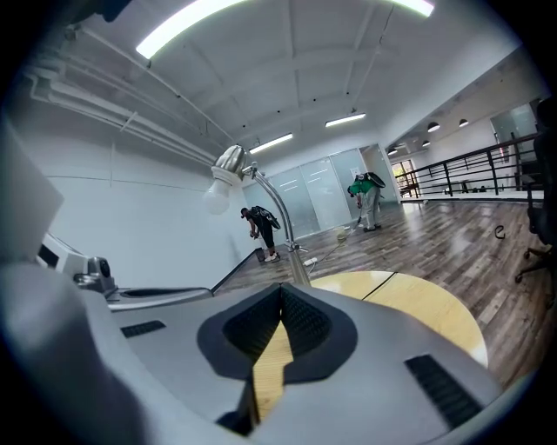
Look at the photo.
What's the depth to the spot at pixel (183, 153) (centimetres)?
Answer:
It's roughly 226.3 cm from the lens.
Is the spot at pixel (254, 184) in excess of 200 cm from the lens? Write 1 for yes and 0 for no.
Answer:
1
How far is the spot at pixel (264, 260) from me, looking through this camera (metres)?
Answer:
I'd estimate 3.544 m.
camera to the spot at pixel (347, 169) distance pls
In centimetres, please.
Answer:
Roughly 419.7 cm from the viewpoint.
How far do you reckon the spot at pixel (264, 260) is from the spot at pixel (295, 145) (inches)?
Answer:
Roughly 163.5 in in a straight line.
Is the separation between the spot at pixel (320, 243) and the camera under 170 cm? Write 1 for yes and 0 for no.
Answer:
0
